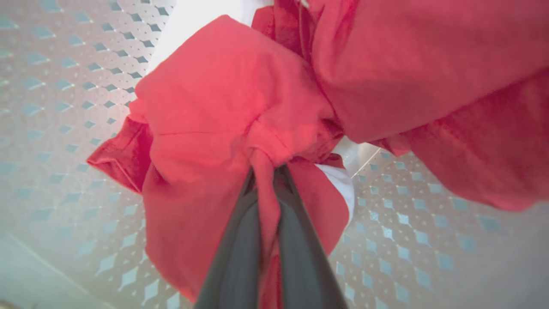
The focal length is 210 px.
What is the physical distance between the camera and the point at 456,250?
94 mm

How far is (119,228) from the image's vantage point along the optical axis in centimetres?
11.3

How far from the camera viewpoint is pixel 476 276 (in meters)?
0.083

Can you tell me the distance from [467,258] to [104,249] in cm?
17.2

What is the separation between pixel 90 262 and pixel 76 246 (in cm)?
1.0

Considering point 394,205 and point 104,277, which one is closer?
point 104,277

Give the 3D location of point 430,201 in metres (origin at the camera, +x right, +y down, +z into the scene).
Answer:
(0.086, 0.030, 0.114)

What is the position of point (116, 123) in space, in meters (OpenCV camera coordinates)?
(-0.116, -0.018, 0.150)

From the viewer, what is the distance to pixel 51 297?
0.250 feet

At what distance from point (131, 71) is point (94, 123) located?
0.046 meters

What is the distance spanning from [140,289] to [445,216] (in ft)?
0.514

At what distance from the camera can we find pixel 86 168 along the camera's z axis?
121mm

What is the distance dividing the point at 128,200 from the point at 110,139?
4.9cm

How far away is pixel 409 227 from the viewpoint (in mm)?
117

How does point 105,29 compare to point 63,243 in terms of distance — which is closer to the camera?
point 63,243

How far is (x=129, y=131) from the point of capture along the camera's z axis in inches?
5.96

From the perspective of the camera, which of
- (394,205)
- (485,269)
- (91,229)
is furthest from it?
(394,205)

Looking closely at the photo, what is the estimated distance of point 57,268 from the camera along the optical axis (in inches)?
3.31

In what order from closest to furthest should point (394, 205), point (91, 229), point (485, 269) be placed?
point (485, 269) → point (91, 229) → point (394, 205)

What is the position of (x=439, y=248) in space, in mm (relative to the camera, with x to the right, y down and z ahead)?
(81, 50, 100)

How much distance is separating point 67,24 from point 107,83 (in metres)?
0.041

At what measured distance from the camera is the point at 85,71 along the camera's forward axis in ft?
0.390
